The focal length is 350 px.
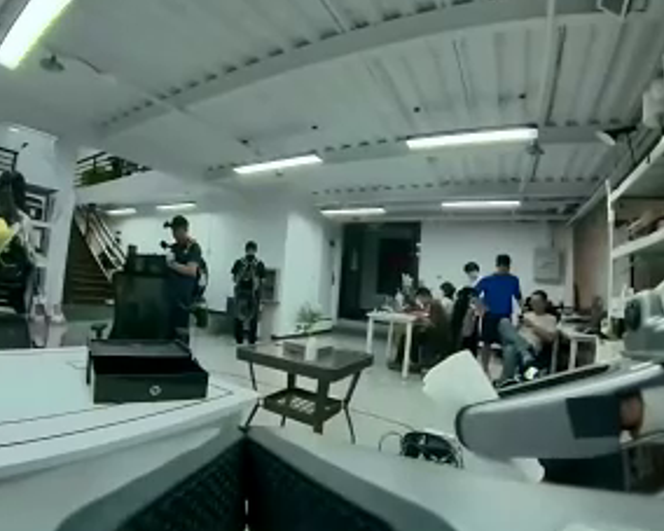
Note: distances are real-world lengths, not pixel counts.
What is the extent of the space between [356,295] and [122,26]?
16.060ft

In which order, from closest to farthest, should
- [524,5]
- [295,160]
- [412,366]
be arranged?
[524,5]
[295,160]
[412,366]

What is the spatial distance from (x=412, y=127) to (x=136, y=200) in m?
4.279

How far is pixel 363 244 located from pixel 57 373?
5.443 meters

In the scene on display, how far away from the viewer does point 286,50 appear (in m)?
2.606

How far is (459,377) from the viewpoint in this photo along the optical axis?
199 mm

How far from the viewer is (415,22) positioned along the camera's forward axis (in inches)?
85.60

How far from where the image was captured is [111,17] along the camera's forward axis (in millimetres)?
1958

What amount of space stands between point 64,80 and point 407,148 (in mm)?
3992

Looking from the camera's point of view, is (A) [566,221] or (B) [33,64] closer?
(B) [33,64]

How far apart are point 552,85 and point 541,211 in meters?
3.204

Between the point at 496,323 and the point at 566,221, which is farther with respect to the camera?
the point at 566,221

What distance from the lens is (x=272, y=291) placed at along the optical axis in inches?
210.15

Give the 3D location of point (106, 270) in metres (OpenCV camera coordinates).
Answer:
(-3.776, 0.087, 5.142)

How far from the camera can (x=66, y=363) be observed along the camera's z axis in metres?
0.717

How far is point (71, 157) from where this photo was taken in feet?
11.575

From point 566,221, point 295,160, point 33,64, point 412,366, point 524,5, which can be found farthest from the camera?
point 566,221

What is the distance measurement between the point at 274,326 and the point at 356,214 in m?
2.278

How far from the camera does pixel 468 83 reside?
304.4 centimetres

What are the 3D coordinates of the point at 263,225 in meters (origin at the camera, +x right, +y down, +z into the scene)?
(-1.077, -0.635, 5.466)

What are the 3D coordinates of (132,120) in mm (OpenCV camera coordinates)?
(-2278, -1737, 3498)

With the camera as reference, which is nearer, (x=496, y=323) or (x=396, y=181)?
(x=496, y=323)

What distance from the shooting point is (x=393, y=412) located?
3.133 m
